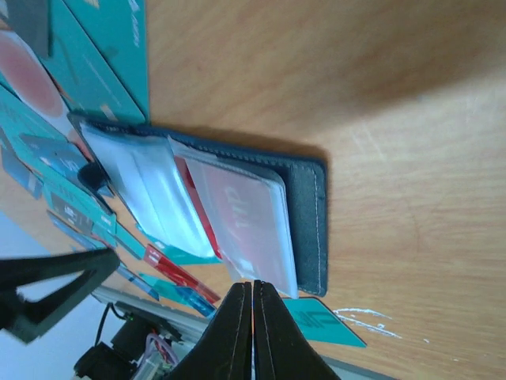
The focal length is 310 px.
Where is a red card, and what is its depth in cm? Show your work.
Location: (153, 256)
Endpoints: (146, 251), (213, 302)
Size in the image = √((213 − 146)² + (302 − 251)²) = 84 px
Real size ≈ 8.5 cm
Depth = focal length × real size ÷ size in the image = 310 × 8.5 ÷ 84 = 31.4 cm
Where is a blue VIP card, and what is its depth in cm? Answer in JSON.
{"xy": [14, 168], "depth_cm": 34.3}
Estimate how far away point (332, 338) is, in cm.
22.3
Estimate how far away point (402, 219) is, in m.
0.115
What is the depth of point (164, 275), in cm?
33.5
